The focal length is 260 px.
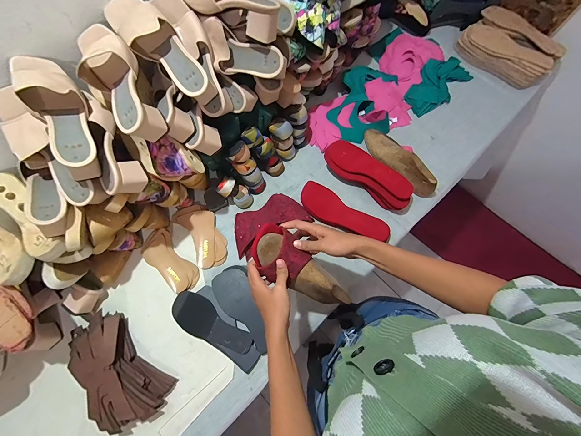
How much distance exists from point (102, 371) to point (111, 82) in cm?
58.2

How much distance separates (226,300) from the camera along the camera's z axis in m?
0.64

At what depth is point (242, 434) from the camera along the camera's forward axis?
3.835 feet

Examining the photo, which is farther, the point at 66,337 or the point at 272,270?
the point at 66,337

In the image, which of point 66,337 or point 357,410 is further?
point 66,337

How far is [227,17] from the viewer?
562mm

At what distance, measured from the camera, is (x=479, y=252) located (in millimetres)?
1403

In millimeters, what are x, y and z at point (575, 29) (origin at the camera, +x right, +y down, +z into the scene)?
(769, -507, 709)

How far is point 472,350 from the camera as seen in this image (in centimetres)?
23.4

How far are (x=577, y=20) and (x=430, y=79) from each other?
36.5 cm

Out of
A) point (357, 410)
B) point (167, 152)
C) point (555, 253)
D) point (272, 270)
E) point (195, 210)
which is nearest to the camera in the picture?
point (357, 410)

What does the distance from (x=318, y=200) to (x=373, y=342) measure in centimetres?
38.3

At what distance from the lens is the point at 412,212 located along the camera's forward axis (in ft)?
2.25

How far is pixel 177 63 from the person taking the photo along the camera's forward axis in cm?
48.7

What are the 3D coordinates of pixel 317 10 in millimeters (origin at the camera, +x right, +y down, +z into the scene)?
(59, -450, 571)

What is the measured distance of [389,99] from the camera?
77.4cm

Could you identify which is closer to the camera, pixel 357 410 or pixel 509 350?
pixel 509 350

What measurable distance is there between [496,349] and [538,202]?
1.32 metres

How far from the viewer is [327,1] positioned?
613 mm

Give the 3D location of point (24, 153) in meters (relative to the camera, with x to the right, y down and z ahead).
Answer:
(-0.459, -0.111, 0.453)

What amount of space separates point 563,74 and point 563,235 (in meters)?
0.73

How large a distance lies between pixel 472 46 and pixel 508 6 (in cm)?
17.3

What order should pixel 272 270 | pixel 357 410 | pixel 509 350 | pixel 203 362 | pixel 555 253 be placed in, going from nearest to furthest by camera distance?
pixel 509 350, pixel 357 410, pixel 272 270, pixel 203 362, pixel 555 253
